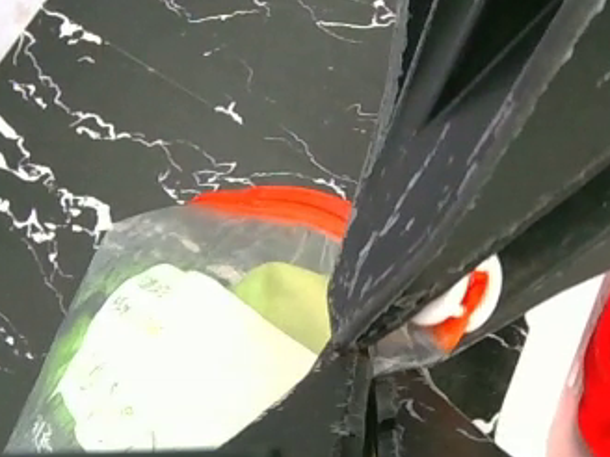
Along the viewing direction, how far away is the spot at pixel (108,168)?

Approx. 14.8 inches

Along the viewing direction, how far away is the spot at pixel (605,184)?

Approx. 4.0 inches

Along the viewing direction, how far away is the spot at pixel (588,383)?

Approx. 8.3 inches

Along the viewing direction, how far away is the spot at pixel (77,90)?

Approx. 15.5 inches

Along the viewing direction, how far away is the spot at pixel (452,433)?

Approx. 3.5 inches

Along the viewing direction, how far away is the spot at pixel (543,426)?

Approx. 7.7 inches

